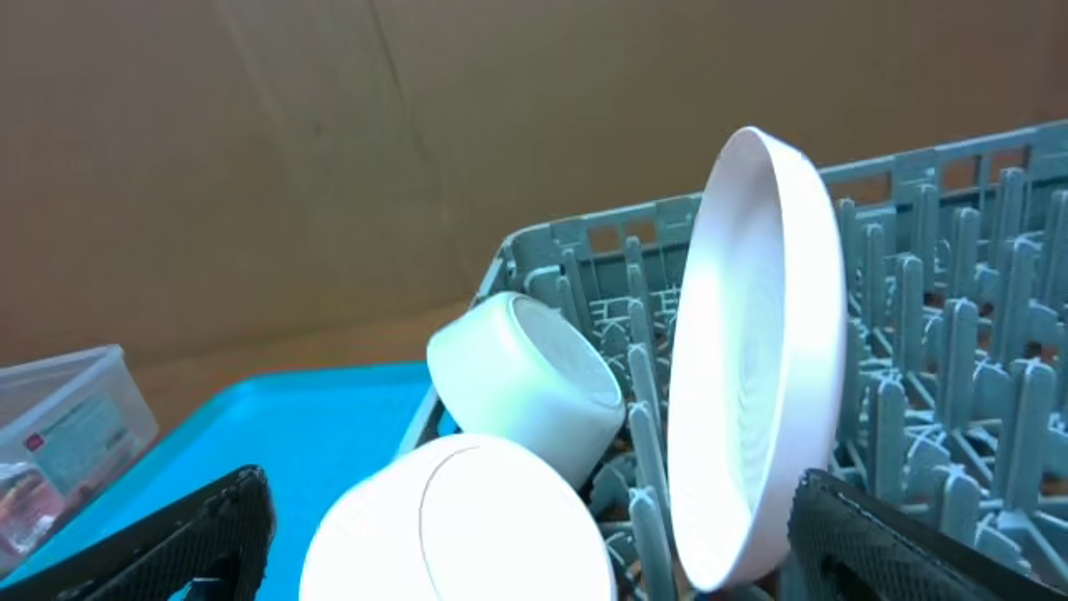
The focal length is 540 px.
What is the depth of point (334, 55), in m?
0.54
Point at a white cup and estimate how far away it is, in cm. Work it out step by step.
Position in the image: (521, 374)
Endpoints: (440, 332), (618, 430)
Apparent size = √((618 − 440)² + (430 − 332)²) = 203 px
True size ≈ 10.5 cm
Depth = focal length × true size / apparent size = 540 × 10.5 / 203 = 27.9 cm
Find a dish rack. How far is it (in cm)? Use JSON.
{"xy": [952, 448], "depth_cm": 28.5}
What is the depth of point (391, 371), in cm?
51.6
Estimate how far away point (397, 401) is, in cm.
48.7
